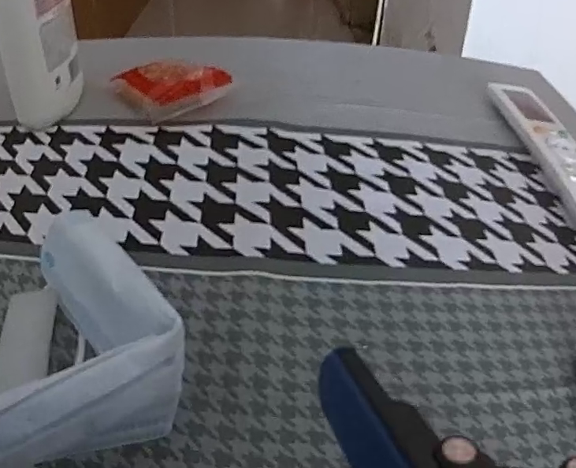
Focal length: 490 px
Now find how far the white pump bottle at column 35, row 32 is from the white remote at column 562, row 166. Measure in cm. No need to be exact. Format: JSON
Answer: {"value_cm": 36}
Looking at this photo, what's the depth of the light blue face mask at column 109, row 328? Measure in cm. No need to be exact. Format: JSON
Answer: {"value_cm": 16}
In this image, is the surface at column 493, row 389 over 38 cm away from the camera? Format: JSON
Answer: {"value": false}
Depth check: is the translucent white block at column 23, row 339 in front of the red snack packet at column 172, row 83 from the camera's point of view? Format: JSON
Answer: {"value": true}
What's the range from the camera to the white pump bottle at column 35, row 32? Measure in cm. No need to be exact. Format: JSON
Answer: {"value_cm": 25}
Range to the white remote at column 562, row 166? Measure in cm. No need to be exact. Format: JSON
Answer: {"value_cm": 29}
The surface at column 207, row 309 is how far from the camera? Measure in cm. No need to be exact. Format: JSON
Answer: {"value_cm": 21}
